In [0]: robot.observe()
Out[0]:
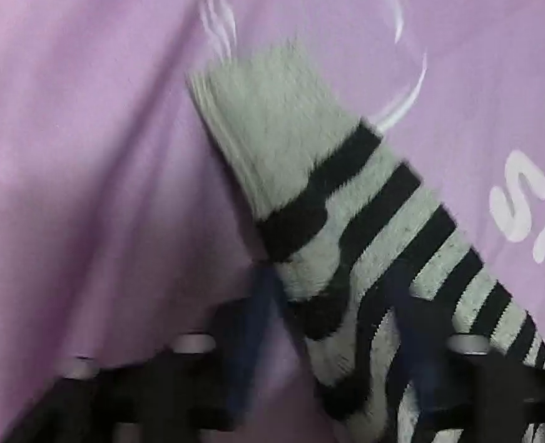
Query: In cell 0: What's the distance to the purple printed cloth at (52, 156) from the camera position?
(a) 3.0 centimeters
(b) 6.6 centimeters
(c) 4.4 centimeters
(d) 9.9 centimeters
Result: d
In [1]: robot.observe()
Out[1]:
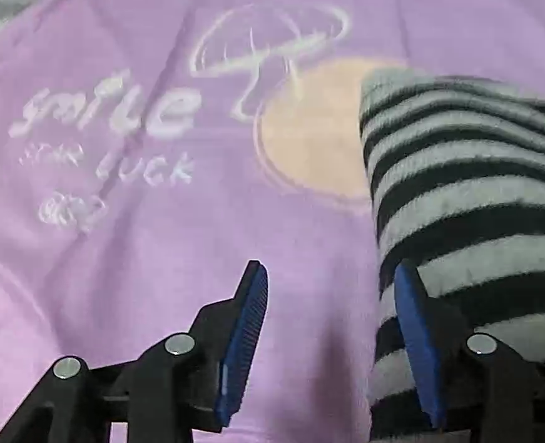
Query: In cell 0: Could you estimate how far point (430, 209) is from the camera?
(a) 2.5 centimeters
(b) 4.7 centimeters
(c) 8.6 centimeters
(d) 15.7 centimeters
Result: d
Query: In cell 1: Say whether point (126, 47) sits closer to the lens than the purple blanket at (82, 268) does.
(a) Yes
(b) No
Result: b
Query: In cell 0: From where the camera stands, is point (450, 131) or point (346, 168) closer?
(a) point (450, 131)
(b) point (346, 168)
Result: b
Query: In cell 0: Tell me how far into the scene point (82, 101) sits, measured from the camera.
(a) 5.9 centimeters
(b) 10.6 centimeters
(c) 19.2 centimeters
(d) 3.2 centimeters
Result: b
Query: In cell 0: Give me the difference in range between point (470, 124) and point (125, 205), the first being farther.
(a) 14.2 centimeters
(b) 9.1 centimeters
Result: b
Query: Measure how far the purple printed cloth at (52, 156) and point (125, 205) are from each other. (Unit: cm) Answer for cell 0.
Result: 2.7 centimeters
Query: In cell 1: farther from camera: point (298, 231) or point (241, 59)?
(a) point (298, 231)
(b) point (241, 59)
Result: b
